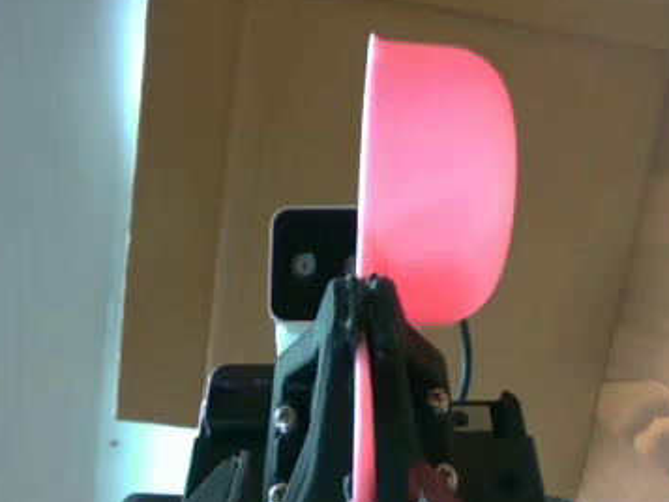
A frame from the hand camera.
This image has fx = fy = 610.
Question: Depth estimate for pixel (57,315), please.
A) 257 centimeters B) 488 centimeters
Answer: A)

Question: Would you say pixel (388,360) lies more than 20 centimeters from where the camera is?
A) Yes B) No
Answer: B)

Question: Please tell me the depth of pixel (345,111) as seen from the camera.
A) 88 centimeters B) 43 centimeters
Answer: A)

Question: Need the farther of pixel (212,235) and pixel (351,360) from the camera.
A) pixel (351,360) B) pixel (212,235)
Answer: B)

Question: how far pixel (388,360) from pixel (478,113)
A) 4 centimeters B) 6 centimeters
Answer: B)

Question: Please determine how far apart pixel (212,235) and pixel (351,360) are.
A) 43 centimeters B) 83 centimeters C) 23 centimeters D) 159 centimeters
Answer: B)

